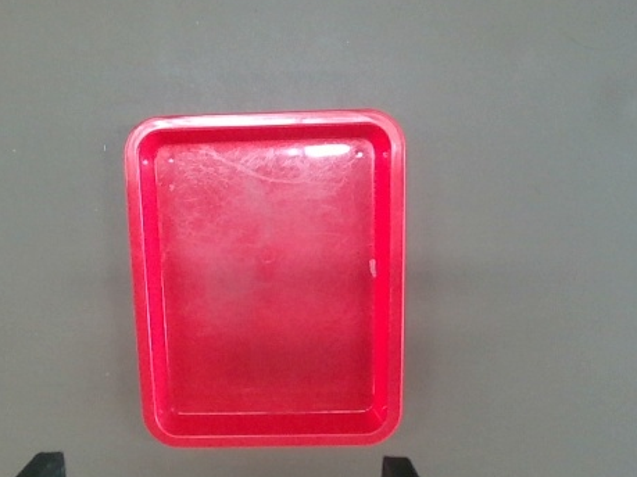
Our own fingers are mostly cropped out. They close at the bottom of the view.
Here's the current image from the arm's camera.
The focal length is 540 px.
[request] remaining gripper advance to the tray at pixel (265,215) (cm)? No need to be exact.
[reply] 39 cm
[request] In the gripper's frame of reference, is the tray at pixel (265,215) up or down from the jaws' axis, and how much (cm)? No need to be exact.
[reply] 7 cm up
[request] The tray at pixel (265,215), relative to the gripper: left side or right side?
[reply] right
